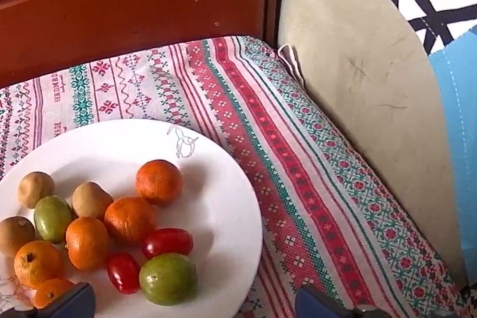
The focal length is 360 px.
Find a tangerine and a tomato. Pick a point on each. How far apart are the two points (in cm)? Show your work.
Tangerine: at (128, 218), depth: about 21.5 cm
Tomato: at (164, 240), depth: about 21.2 cm
Gap across the image: about 2.5 cm
Depth gap = 21.5 - 21.2 = 0.3 cm
Distance = sqrt(gap across the image^2 + depth gap^2) = sqrt(2.5^2 + 0.3^2) = 2.5 cm
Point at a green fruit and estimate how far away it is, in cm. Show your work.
Position in the image: (166, 276)
Edges: (139, 279), (196, 279)
Span in the image = 196 - 139 = 57 px
Real span: about 3.2 cm
Distance = focal length * real span / span in the image = 360 * 3.2 / 57 = 20.2 cm
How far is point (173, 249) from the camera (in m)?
0.211
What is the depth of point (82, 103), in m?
0.323
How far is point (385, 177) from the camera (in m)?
0.251
